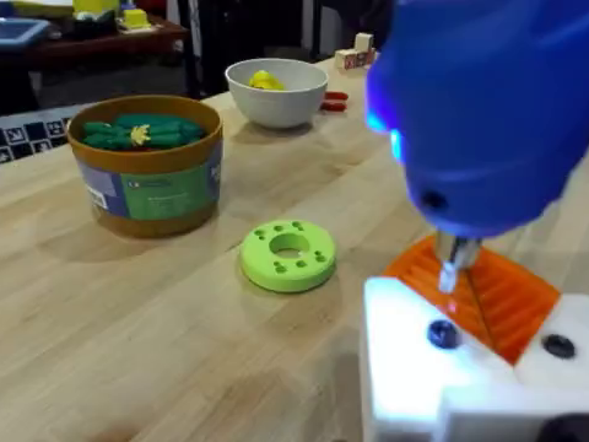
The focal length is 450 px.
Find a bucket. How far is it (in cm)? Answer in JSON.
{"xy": [152, 188], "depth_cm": 40.1}
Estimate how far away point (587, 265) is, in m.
0.465
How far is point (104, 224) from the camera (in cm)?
45.4
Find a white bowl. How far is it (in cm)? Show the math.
Location: (280, 109)
Endpoints: (231, 92), (324, 92)
Size in pixels = 324 - 231 = 93 px
Real size: about 13.0 cm
Depth = focal length * real size / size in pixels = 450 * 13.0 / 93 = 62.9 cm
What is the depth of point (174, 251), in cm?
42.9
